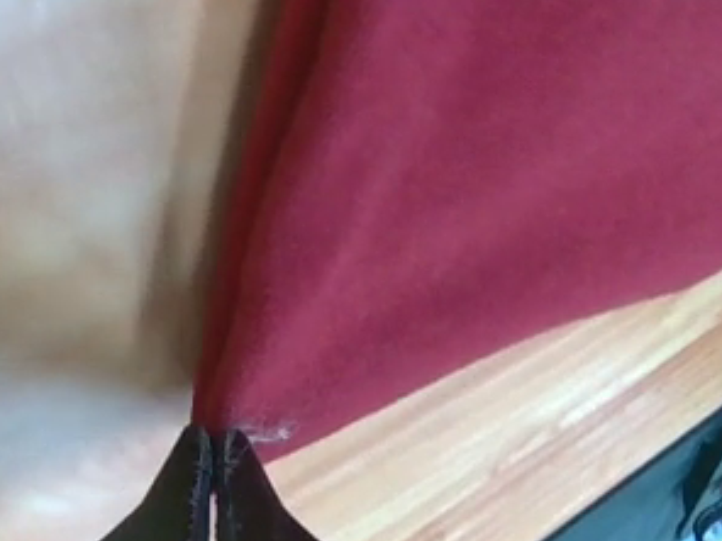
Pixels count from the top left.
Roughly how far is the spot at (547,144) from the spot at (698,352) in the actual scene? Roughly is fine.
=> That's roughly 18 centimetres.
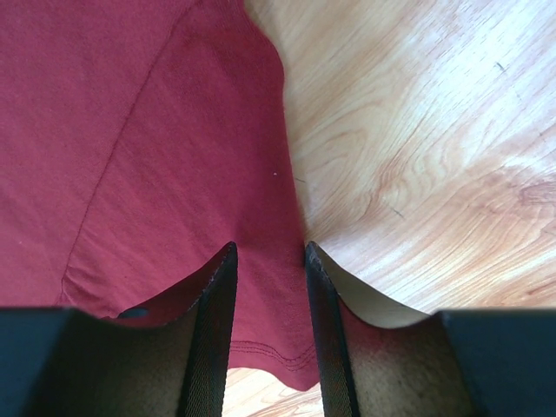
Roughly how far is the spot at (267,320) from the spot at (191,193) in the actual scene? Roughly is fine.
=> That's roughly 8 centimetres.
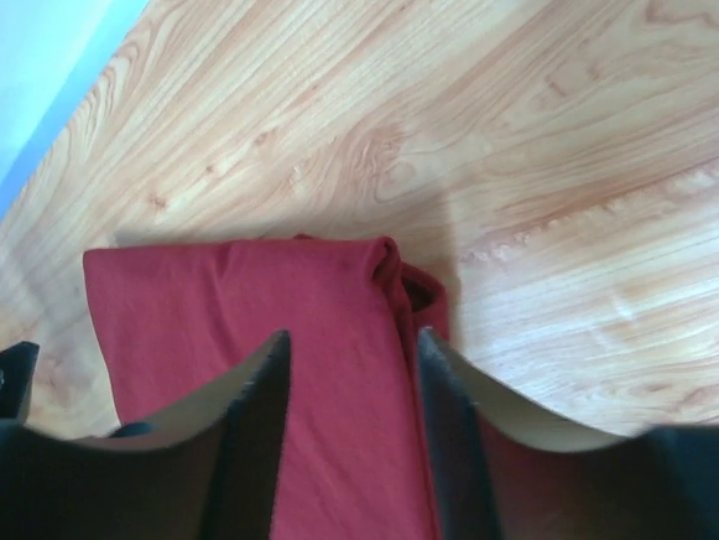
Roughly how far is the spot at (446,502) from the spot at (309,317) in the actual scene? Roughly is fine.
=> That's roughly 13 centimetres.
